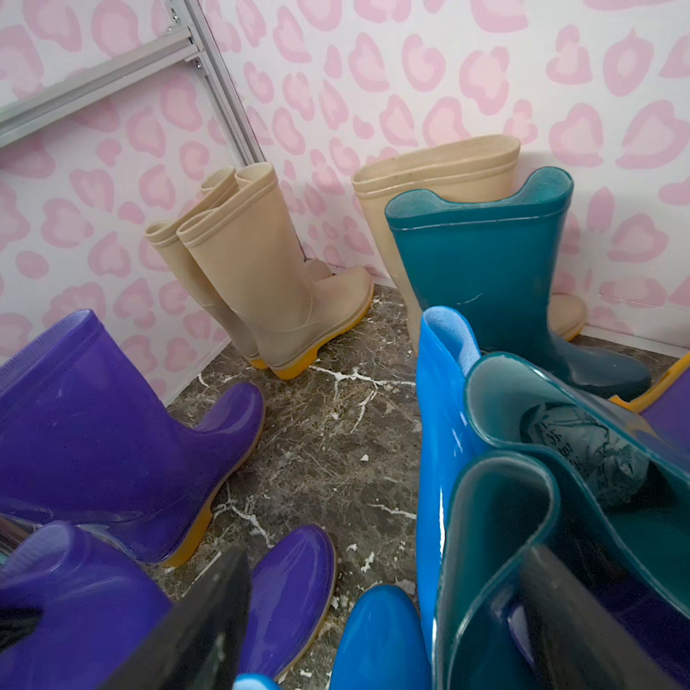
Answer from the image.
<question>If a laser dot intended for the bright blue boot at column 380, row 655 fell on the purple boot at column 92, row 458, would the dot be off to the left or right of where it should be?
(A) right (B) left</question>
<answer>(B) left</answer>
<question>Which direction, right or left, is a sideways-moving arm going if it passes over the purple boot at column 92, row 458 before the bright blue boot at column 380, row 655?
(A) right (B) left</question>
<answer>(A) right</answer>
